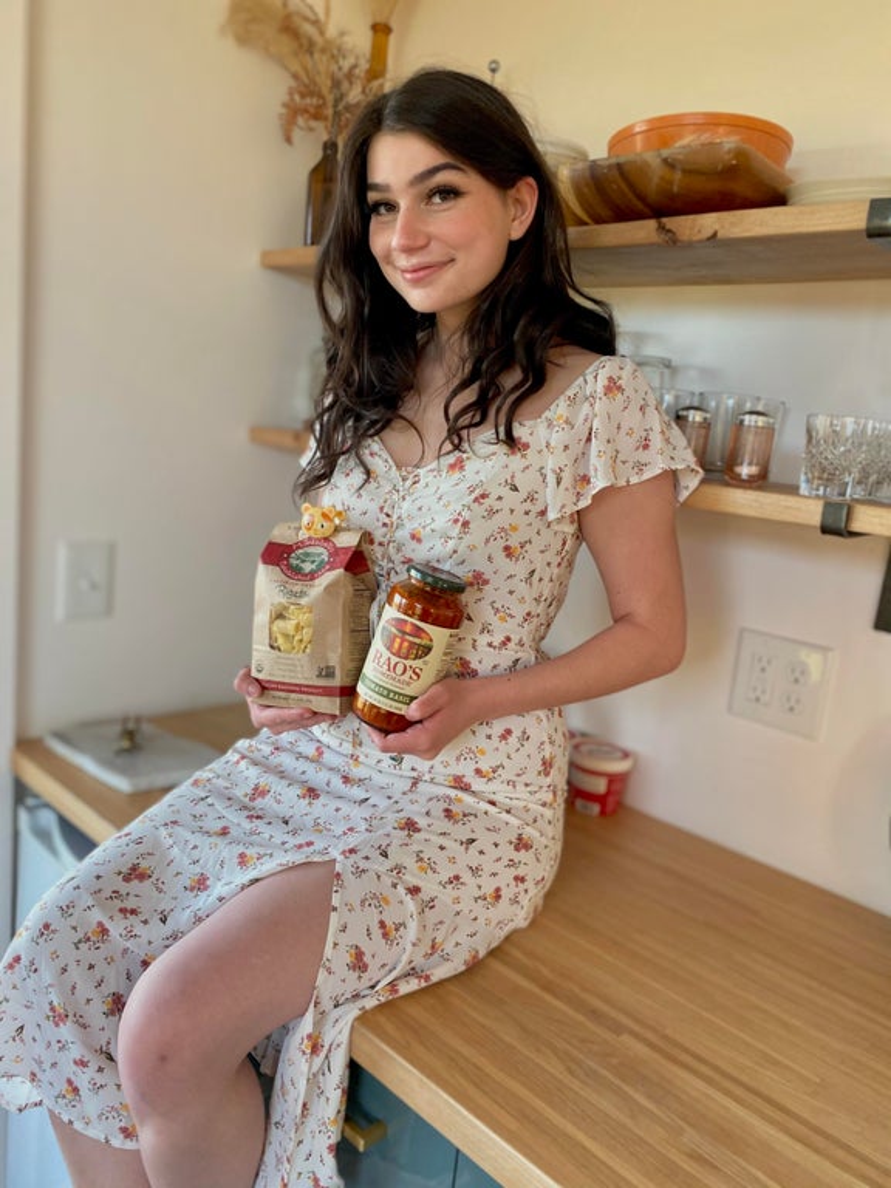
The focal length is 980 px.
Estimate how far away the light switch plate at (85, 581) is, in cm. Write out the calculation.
Edge pixels: (85, 540), (85, 622)
Real size ≈ 12.6 cm
Size in the image = 622 - 540 = 82 px
Distance = focal length · real size / size in the image = 980 · 12.6 / 82 = 150.6 cm
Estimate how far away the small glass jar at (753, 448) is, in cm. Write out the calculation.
Edge pixels: (757, 410), (743, 485)
Real size ≈ 8.6 cm
Size in the image = √((757 - 743)² + (485 - 410)²) = 76 px
Distance = focal length · real size / size in the image = 980 · 8.6 / 76 = 110.9 cm
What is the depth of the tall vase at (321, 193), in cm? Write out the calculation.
Edge pixels: (327, 140), (312, 246)
Real size ≈ 17.2 cm
Size in the image = √((327 - 312)² + (246 - 140)²) = 107 px
Distance = focal length · real size / size in the image = 980 · 17.2 / 107 = 157.5 cm
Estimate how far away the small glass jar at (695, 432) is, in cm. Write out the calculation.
Edge pixels: (675, 413), (704, 465)
Real size ≈ 7.0 cm
Size in the image = √((704 - 675)² + (465 - 413)²) = 60 px
Distance = focal length · real size / size in the image = 980 · 7.0 / 60 = 114.3 cm
